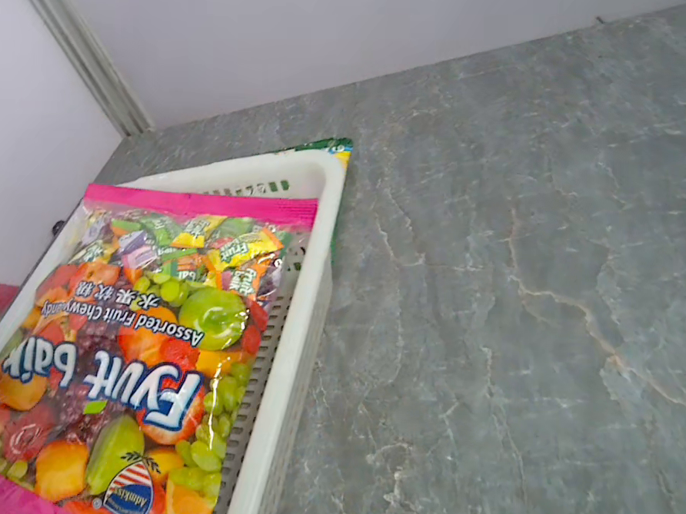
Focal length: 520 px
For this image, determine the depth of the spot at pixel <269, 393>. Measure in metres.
0.260m

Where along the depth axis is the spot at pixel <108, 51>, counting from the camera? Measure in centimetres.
72.4cm

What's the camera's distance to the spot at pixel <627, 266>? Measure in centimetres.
38.7cm

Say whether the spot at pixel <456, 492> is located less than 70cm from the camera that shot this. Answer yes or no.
Yes

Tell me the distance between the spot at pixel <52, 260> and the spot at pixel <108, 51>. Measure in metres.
0.449m

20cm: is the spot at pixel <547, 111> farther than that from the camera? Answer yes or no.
Yes

